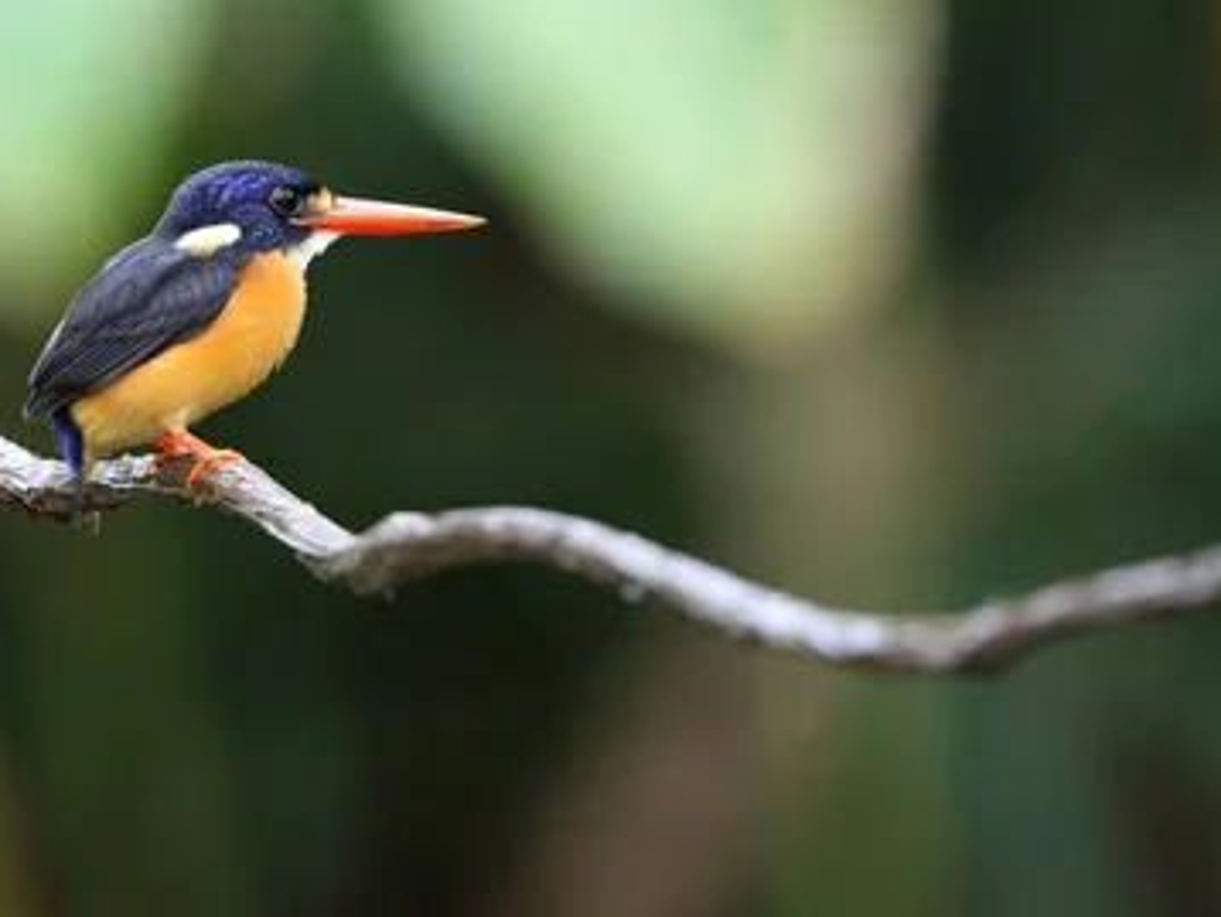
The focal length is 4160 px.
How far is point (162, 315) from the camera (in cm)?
88.6
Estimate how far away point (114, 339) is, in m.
0.895
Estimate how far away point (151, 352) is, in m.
0.885
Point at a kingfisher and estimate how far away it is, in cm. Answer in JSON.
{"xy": [196, 311], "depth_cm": 87.7}
